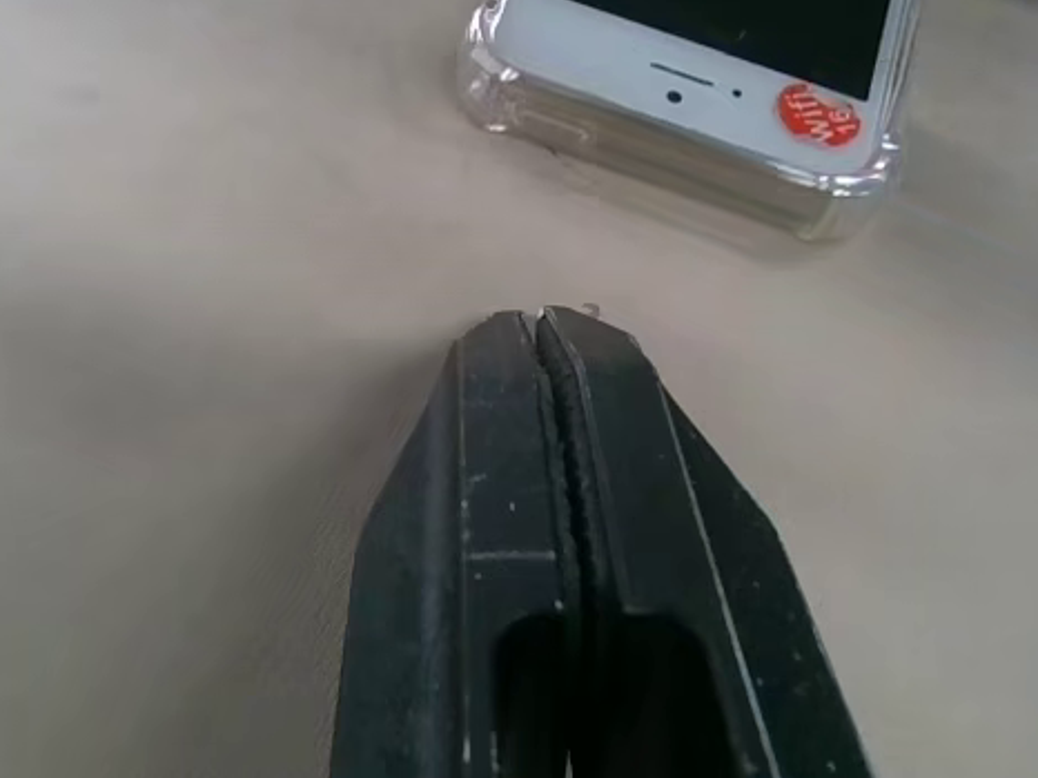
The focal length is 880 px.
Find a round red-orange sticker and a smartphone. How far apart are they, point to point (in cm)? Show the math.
Round red-orange sticker: at (816, 119), depth ≈ 11.6 cm
Smartphone: at (736, 79), depth ≈ 11.8 cm
Gap across the image ≈ 1.2 cm
Depth gap = 11.8 − 11.6 = 0.2 cm
Straight-line distance = √(gap across the image² + depth gap²) = √(1.2² + 0.2²) = 1.2 cm
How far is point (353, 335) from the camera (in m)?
0.110
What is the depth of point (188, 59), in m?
0.127
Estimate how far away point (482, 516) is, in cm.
6.3
